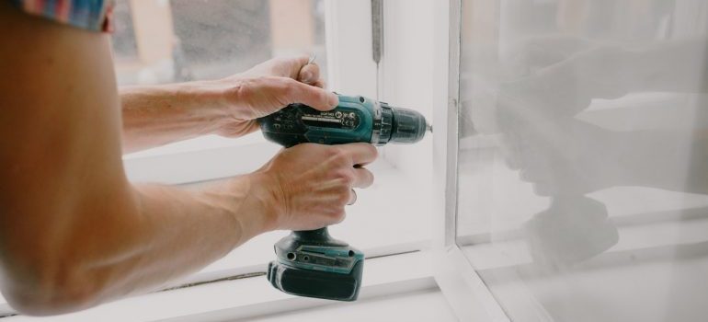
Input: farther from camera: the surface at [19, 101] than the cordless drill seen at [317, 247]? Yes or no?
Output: No.
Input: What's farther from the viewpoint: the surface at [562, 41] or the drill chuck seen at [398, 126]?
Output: drill chuck seen at [398, 126]
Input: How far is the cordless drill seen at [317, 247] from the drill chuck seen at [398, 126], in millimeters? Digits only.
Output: 165
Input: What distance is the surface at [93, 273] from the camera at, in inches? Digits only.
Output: 25.8
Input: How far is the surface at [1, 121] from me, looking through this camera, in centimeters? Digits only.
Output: 58.4
